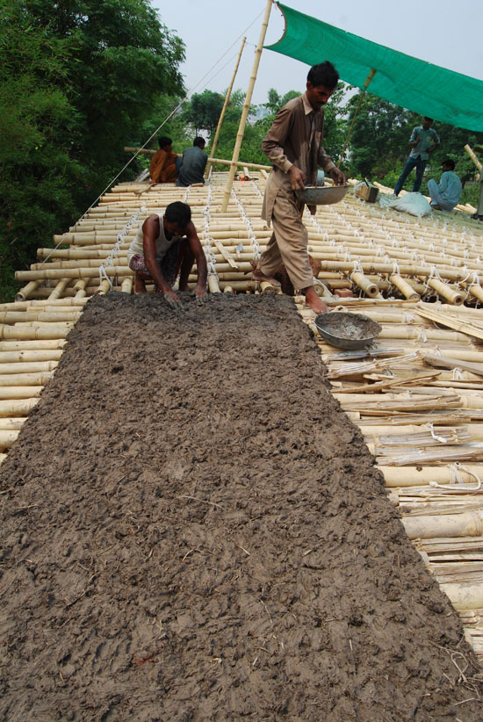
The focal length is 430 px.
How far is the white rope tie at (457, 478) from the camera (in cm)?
174.4
